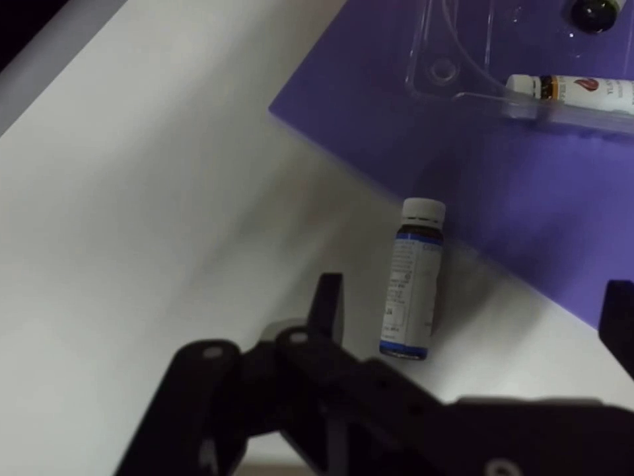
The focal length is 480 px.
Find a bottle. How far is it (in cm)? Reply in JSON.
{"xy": [411, 285], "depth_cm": 23.3}
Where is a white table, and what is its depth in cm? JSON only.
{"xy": [125, 218], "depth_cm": 25.3}
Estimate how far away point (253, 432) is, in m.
0.116
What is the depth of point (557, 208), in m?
0.260
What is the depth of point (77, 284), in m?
0.248
